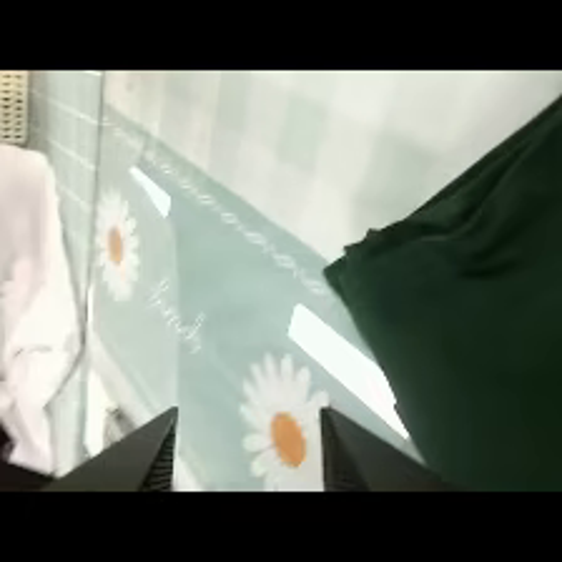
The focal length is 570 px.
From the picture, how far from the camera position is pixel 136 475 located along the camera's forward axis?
0.467ft

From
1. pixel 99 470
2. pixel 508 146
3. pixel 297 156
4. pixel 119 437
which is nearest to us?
pixel 99 470

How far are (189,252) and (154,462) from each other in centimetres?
33.8

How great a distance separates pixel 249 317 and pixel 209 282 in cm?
6.1

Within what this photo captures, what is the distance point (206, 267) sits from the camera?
1.510 ft

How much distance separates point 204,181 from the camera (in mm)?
446

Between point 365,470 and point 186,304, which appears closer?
point 365,470

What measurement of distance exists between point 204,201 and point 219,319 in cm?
9.3

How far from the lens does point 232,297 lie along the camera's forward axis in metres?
0.434

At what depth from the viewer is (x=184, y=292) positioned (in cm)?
50.2

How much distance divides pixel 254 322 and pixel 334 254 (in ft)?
0.338

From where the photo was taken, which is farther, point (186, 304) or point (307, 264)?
point (186, 304)

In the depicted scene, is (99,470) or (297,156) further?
(297,156)

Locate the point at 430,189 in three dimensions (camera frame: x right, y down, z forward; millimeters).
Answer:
(86, -57, 265)

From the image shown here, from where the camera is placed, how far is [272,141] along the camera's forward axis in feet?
1.192

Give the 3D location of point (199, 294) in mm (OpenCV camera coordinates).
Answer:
(-37, -15, 479)

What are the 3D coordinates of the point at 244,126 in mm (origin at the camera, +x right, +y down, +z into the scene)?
(0, -125, 388)

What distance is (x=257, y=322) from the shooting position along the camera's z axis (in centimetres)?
40.9

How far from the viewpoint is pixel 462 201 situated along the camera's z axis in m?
0.238

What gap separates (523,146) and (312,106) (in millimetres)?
140

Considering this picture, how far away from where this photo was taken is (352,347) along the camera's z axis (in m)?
0.327

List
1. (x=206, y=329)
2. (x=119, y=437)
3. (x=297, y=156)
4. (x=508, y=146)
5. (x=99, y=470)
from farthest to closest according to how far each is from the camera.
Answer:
1. (x=119, y=437)
2. (x=206, y=329)
3. (x=297, y=156)
4. (x=508, y=146)
5. (x=99, y=470)

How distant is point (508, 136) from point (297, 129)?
0.456ft
